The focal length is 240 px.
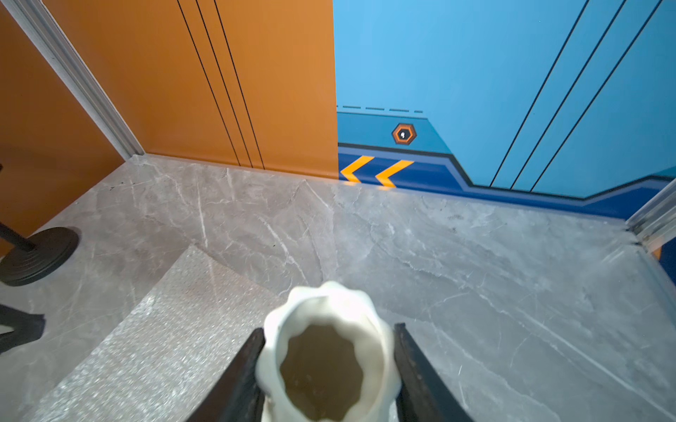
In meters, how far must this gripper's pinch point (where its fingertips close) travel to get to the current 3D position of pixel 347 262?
0.318

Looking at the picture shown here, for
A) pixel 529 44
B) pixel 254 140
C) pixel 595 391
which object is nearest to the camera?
pixel 595 391

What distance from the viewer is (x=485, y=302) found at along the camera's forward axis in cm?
35.1

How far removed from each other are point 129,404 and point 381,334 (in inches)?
15.34

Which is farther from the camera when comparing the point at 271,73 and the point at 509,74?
the point at 271,73

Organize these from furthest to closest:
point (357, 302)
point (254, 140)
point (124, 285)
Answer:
1. point (254, 140)
2. point (124, 285)
3. point (357, 302)

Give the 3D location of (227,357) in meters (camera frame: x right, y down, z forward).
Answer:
(-0.142, 0.193, 0.325)

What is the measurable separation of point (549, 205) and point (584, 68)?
24.5 centimetres

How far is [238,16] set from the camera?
396 mm

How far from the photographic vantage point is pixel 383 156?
50.7 centimetres

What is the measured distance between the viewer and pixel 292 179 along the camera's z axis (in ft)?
1.850

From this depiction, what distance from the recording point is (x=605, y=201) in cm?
44.5

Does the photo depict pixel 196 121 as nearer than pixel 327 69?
No

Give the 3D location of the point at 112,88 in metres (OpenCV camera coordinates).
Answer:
(-0.533, -0.270, 0.576)

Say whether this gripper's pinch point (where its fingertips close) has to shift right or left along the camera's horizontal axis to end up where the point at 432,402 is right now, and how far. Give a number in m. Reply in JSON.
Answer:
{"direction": "right", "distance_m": 0.025}

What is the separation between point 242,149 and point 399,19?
42.6 cm

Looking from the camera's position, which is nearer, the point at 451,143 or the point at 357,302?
the point at 357,302

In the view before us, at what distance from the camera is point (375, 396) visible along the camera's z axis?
79 mm

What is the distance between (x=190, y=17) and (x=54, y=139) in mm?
443

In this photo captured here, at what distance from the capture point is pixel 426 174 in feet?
1.666

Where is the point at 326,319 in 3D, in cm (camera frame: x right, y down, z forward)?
(-0.2, 4.6, 10.5)

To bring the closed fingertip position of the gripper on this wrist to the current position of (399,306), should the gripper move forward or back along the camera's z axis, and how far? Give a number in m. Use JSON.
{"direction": "forward", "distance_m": 0.260}

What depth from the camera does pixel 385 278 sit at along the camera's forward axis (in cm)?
38.6

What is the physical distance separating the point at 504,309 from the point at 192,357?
44.6 cm

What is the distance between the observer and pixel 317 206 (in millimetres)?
501

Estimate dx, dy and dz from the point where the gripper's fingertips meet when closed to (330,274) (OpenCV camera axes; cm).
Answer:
(-0.2, 5.4, 30.3)

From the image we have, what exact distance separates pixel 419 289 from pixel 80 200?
2.547ft
